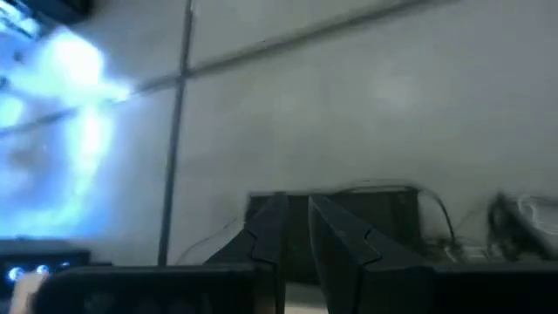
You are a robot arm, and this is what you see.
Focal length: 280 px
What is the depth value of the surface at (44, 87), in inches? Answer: 103.7 in
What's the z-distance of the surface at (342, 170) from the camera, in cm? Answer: 114.8 cm
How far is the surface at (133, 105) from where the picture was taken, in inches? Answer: 76.1 in
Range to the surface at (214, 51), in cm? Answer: 169.6 cm
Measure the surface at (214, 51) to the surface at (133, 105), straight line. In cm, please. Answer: 70.9 cm
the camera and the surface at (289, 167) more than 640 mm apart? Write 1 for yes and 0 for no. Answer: 1
